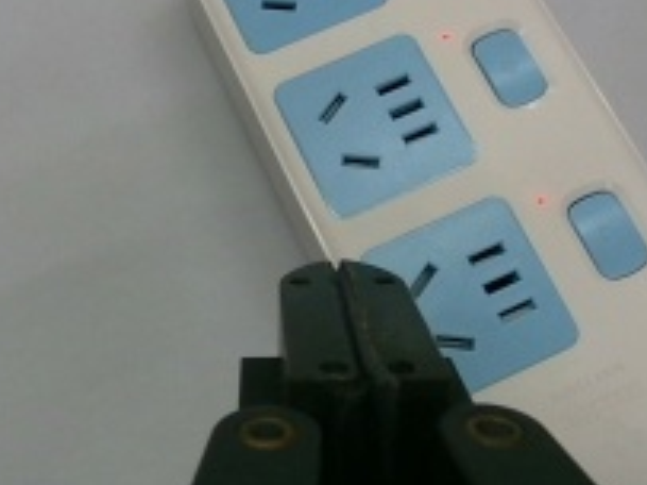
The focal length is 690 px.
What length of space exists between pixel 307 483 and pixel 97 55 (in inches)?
6.11

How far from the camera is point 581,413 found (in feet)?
0.438

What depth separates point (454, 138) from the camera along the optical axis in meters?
0.150

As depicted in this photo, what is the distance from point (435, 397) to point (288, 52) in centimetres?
9.8

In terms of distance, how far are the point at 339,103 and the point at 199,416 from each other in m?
0.078

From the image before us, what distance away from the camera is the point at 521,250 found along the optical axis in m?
0.143

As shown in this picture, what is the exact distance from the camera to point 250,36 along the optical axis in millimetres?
156

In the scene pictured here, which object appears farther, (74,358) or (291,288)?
(74,358)

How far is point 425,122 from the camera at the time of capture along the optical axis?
151 mm

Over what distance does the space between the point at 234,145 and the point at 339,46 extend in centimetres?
4.0

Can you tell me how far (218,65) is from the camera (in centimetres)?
17.4

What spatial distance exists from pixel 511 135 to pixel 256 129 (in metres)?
0.056

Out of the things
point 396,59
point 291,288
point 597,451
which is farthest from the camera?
point 396,59

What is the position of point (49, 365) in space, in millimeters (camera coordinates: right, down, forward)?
(-66, 30, 162)

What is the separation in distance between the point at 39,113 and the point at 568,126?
13.1 cm

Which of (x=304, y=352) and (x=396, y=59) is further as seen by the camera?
(x=396, y=59)

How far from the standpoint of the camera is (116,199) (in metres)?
0.175

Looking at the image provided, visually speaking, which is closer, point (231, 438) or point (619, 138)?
point (231, 438)

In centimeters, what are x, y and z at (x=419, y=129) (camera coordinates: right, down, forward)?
(2.0, -2.4, 15.0)

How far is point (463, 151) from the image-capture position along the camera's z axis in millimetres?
149

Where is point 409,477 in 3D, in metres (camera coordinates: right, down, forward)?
(0.010, 0.027, 0.080)

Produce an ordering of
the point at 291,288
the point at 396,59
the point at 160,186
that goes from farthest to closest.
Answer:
the point at 160,186 > the point at 396,59 > the point at 291,288

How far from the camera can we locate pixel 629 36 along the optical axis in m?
0.194
